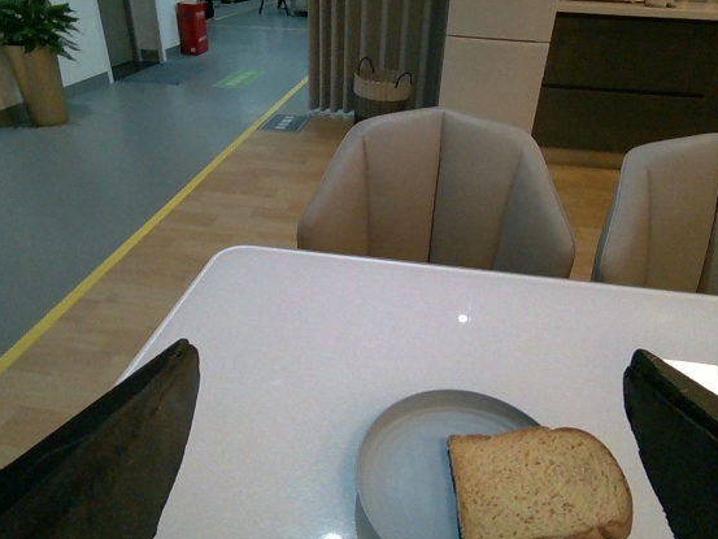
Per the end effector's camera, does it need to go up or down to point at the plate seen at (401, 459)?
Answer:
down
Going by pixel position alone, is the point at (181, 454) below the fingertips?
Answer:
yes
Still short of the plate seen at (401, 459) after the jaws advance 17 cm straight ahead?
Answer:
yes
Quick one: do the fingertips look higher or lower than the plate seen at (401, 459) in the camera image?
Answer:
higher
